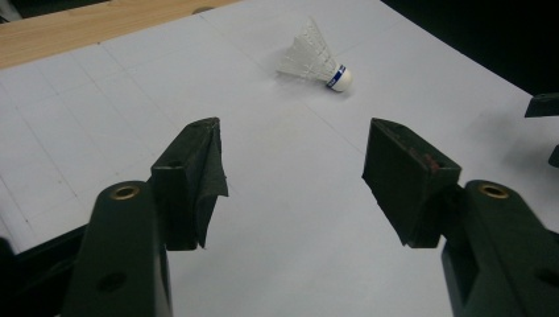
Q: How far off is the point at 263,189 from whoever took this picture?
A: 23.4 cm.
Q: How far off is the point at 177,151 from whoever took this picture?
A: 8.5 cm.
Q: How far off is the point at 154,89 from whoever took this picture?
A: 27.3 cm.
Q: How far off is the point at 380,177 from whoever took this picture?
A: 10.1 cm.
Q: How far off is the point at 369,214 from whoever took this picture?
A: 24.0 cm.
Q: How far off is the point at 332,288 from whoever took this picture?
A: 20.0 cm.
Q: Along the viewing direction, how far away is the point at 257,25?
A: 36.3 cm.
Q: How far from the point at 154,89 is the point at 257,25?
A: 16.5 cm.
